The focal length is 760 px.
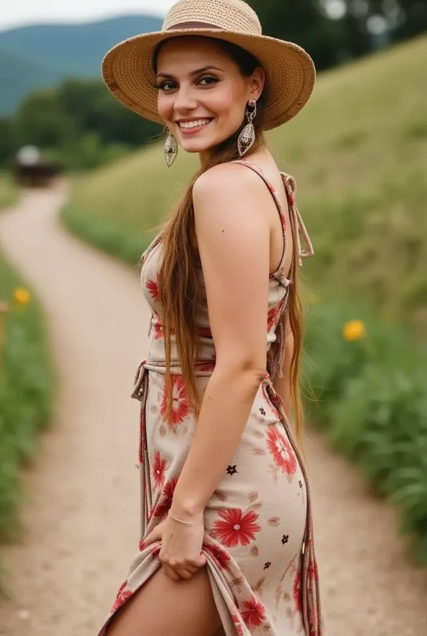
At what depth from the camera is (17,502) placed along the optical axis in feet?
13.4

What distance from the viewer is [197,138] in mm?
1722

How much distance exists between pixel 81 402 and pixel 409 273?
3415 mm

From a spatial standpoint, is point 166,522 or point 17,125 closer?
point 166,522

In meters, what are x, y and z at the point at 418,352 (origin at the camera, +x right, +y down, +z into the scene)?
(1.49, 0.25, 5.57)

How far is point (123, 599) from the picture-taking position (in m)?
1.60

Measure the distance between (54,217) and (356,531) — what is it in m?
22.4

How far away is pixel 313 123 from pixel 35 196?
22.5 metres

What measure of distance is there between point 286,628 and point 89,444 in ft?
12.9

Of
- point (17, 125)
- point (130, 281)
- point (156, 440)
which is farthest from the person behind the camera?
point (17, 125)

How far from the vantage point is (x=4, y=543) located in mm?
3994

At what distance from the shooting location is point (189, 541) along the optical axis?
1.56m

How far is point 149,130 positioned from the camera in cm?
5762

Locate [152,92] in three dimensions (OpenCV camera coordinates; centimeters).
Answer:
(-17, -63, 214)

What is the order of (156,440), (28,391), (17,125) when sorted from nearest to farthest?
(156,440) → (28,391) → (17,125)

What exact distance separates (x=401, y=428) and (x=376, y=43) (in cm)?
4287

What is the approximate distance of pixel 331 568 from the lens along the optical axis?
12.3 feet

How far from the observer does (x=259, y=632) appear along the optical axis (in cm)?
169

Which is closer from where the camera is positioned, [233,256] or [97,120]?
[233,256]

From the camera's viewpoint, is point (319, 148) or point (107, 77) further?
point (319, 148)

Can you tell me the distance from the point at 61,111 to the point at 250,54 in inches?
2695

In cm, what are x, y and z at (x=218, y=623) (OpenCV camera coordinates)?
(1, 66, 165)

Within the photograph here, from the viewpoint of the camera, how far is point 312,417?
5.59 m
